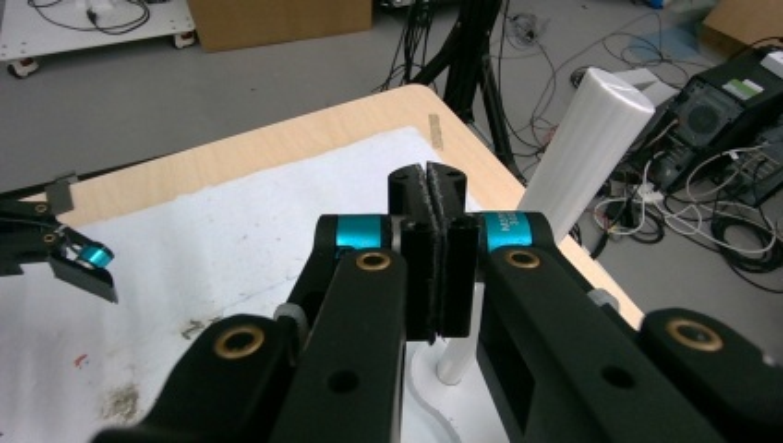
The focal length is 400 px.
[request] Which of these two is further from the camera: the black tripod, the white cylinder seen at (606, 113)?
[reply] the black tripod
